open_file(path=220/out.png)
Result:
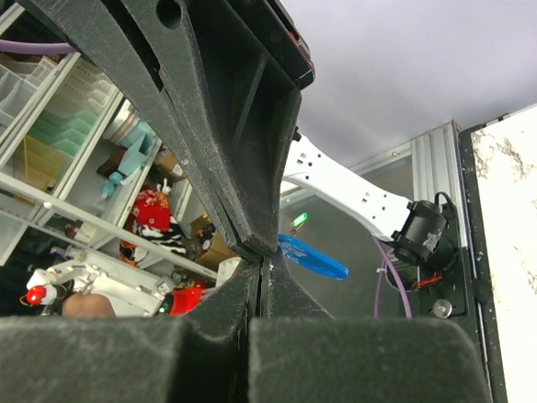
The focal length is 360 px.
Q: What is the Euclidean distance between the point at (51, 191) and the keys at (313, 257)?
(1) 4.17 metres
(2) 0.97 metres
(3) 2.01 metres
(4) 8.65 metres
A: (3) 2.01 metres
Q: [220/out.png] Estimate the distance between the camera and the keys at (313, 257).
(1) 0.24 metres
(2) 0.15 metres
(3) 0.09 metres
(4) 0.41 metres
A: (2) 0.15 metres
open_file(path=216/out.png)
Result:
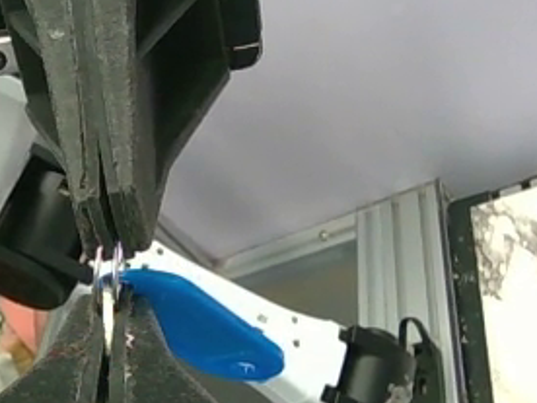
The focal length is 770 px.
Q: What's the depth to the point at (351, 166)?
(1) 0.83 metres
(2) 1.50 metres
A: (1) 0.83 metres
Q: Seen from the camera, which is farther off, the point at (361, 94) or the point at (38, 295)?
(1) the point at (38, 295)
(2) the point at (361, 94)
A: (2) the point at (361, 94)
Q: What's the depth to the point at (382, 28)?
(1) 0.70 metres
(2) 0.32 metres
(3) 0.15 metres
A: (1) 0.70 metres
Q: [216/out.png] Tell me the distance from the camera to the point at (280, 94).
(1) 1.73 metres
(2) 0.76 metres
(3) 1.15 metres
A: (2) 0.76 metres
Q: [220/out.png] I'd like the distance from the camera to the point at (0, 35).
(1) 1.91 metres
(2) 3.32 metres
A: (1) 1.91 metres
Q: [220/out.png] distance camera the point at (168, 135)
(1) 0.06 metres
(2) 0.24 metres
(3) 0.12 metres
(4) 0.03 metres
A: (3) 0.12 metres
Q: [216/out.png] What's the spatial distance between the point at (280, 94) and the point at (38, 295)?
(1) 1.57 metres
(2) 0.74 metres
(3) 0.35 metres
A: (3) 0.35 metres
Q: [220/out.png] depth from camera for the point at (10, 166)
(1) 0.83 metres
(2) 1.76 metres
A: (2) 1.76 metres
